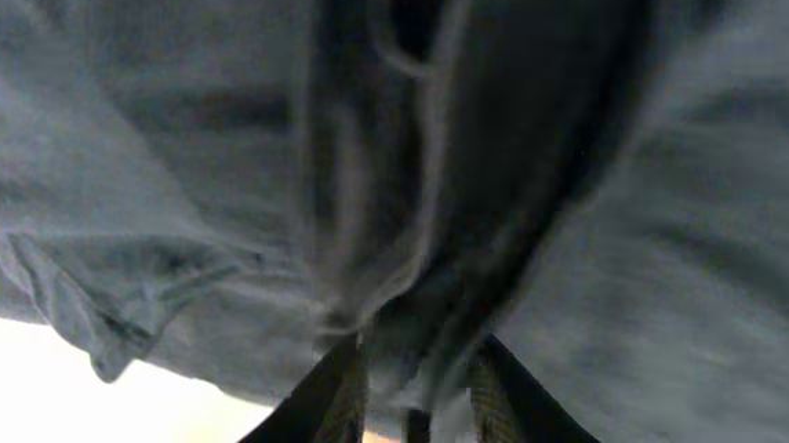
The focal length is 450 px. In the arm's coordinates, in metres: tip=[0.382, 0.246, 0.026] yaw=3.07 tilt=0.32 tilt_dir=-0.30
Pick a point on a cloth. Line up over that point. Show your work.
Cloth: pixel (552, 171)
Where the gripper would land: (434, 322)
Error right in the picture ≈ 0.023 m
Error up in the picture ≈ 0.040 m
Picture right, in the arm's axes = (cos(yaw), sin(yaw)) = (cos(3.07), sin(3.07)) = (-0.997, 0.072)
Picture up, in the arm's axes = (-sin(yaw), cos(yaw)) = (-0.072, -0.997)
Move = error right × picture right + error up × picture up = 0.023 × (-0.997, 0.072) + 0.040 × (-0.072, -0.997) = (-0.026, -0.038) m
New position = tip + move = (0.382, 0.246) + (-0.026, -0.038) = (0.356, 0.208) m
Distance to move = √((-0.026)² + (-0.038)²) = 0.046 m
Lined up already (within 0.02 m)? 0.046 ≥ 0.02, so no
